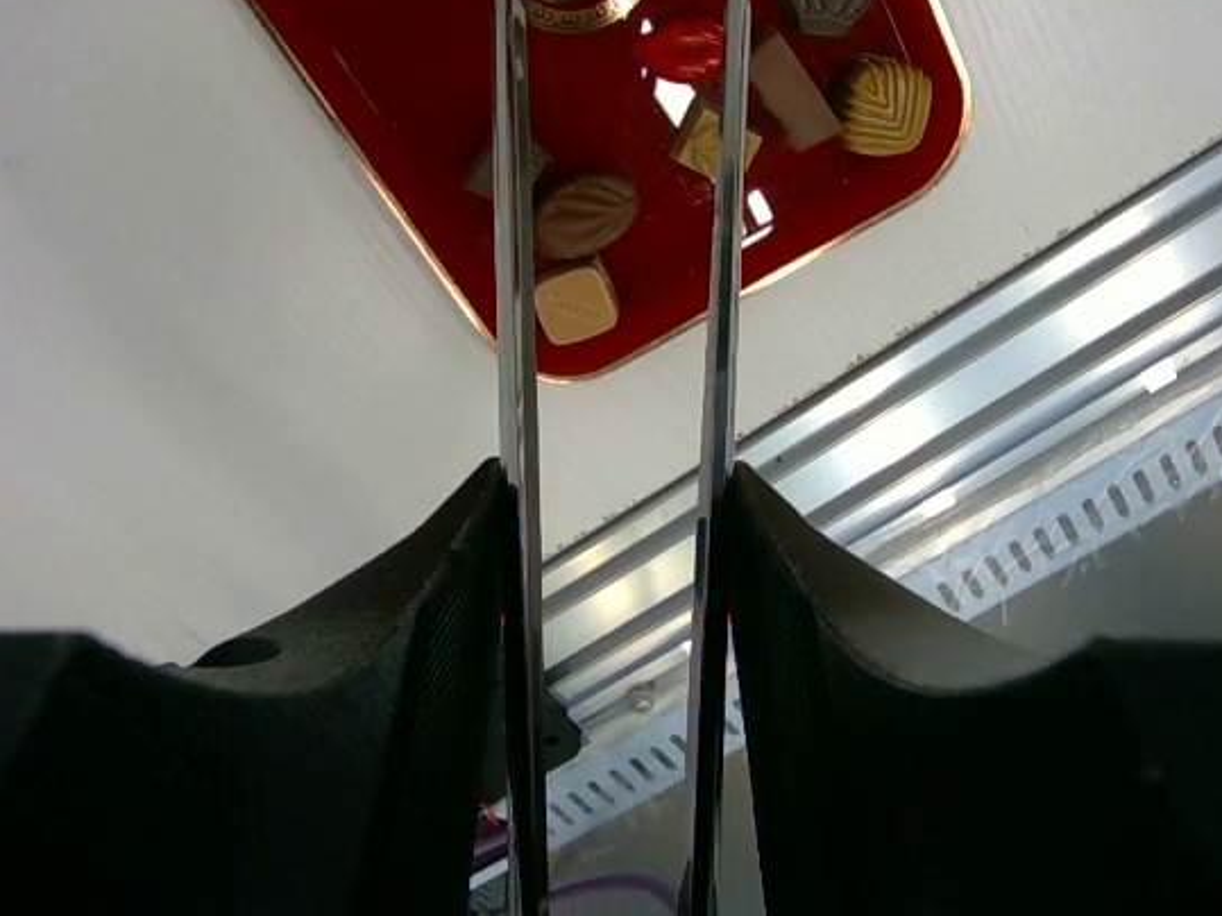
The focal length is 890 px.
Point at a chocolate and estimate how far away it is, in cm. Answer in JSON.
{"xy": [586, 214], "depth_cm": 26.8}
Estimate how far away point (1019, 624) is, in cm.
37.1
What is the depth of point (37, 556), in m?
0.330
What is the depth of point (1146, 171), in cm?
29.6
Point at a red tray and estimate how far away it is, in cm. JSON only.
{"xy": [395, 10], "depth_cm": 25.9}
